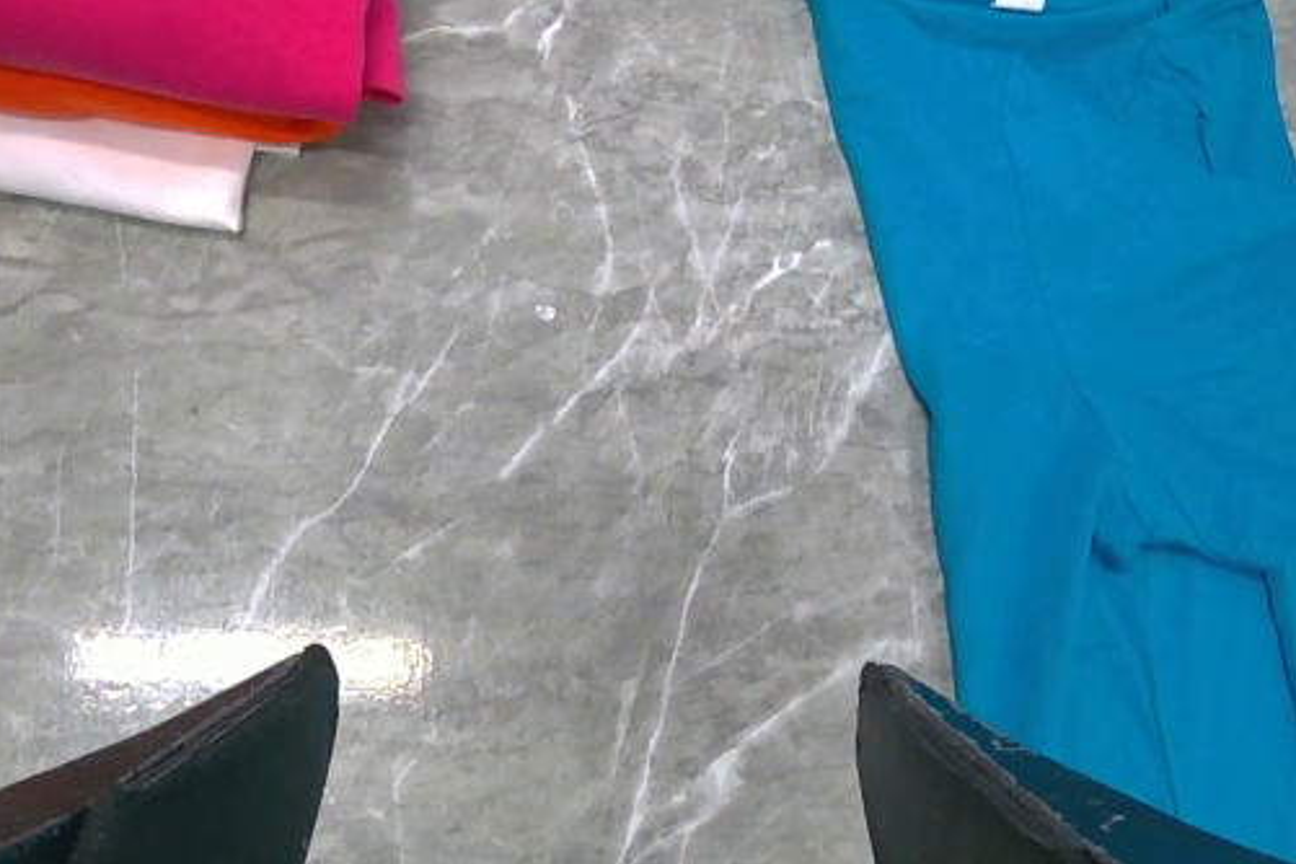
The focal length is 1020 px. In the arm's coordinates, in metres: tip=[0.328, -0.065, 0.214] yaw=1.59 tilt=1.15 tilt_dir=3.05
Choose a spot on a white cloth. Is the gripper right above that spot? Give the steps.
White cloth: pixel (68, 174)
Spot straight below the gripper: (477, 762)
Gap right in the image ≈ -0.147 m
Gap up in the image ≈ 0.188 m
Image right, in the arm's axes = (cos(yaw), sin(yaw)) = (cos(1.59), sin(1.59)) = (-0.019, 1.000)
Image up, in the arm's axes = (-sin(yaw), cos(yaw)) = (-1.000, -0.019)
Move = gap right × image right + gap up × image up = -0.147 × (-0.019, 1.000) + 0.188 × (-1.000, -0.019) = (-0.185, -0.151) m
New position = tip + move = (0.328, -0.065) + (-0.185, -0.151) = (0.143, -0.216) m
Distance to move = √((-0.185)² + (-0.151)²) = 0.239 m
Lined up (within 0.02 m)? 0.239 ≥ 0.02, so no
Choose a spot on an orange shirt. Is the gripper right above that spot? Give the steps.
Orange shirt: pixel (68, 91)
Spot straight below the gripper: (477, 762)
Gap right in the image ≈ -0.143 m
Gap up in the image ≈ 0.203 m
Image right, in the arm's axes = (cos(yaw), sin(yaw)) = (cos(1.59), sin(1.59)) = (-0.019, 1.000)
Image up, in the arm's axes = (-sin(yaw), cos(yaw)) = (-1.000, -0.019)
Move = gap right × image right + gap up × image up = -0.143 × (-0.019, 1.000) + 0.203 × (-1.000, -0.019) = (-0.200, -0.147) m
New position = tip + move = (0.328, -0.065) + (-0.200, -0.147) = (0.128, -0.212) m
Distance to move = √((-0.200)² + (-0.147)²) = 0.248 m
Lined up (within 0.02 m)? 0.248 ≥ 0.02, so no
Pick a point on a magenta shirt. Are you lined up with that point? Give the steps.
Magenta shirt: pixel (120, 1)
Spot straight below the gripper: (477, 762)
Gap right in the image ≈ -0.120 m
Gap up in the image ≈ 0.208 m
Image right, in the arm's axes = (cos(yaw), sin(yaw)) = (cos(1.59), sin(1.59)) = (-0.019, 1.000)
Image up, in the arm's axes = (-sin(yaw), cos(yaw)) = (-1.000, -0.019)
Move = gap right × image right + gap up × image up = -0.120 × (-0.019, 1.000) + 0.208 × (-1.000, -0.019) = (-0.206, -0.124) m
New position = tip + move = (0.328, -0.065) + (-0.206, -0.124) = (0.122, -0.189) m
Distance to move = √((-0.206)² + (-0.124)²) = 0.240 m
Lined up (within 0.02 m)? 0.240 ≥ 0.02, so no
